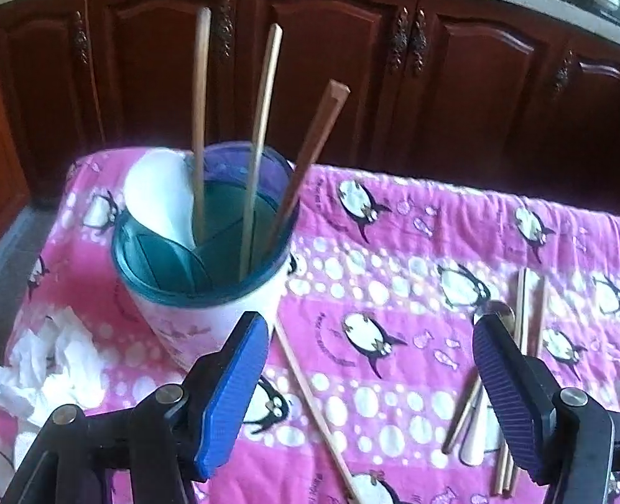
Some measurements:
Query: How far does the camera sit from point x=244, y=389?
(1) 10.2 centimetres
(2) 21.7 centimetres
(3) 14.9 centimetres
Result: (1)
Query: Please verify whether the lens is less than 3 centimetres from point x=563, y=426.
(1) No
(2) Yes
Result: (1)
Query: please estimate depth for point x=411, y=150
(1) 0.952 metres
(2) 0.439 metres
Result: (1)
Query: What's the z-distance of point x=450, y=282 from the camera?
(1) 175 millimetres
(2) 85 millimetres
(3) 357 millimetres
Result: (3)
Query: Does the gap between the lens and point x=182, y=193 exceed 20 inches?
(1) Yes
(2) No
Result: (2)
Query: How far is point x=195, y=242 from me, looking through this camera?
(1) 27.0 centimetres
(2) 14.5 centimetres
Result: (1)
